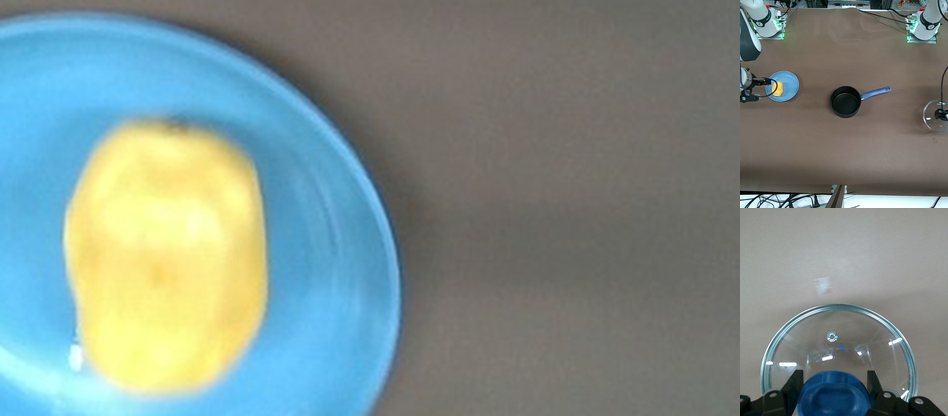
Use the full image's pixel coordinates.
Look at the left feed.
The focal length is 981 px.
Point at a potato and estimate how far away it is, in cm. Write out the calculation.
Location: (165, 255)
Edges: (160, 119), (172, 393)
Span in pixels = √((172 − 160)² + (393 − 119)²) = 274 px
Real span ≈ 8.5 cm
Distance = focal length × real span / span in pixels = 981 × 8.5 / 274 = 30.4 cm
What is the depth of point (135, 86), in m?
0.31
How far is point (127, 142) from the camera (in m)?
0.29
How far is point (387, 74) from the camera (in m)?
0.32
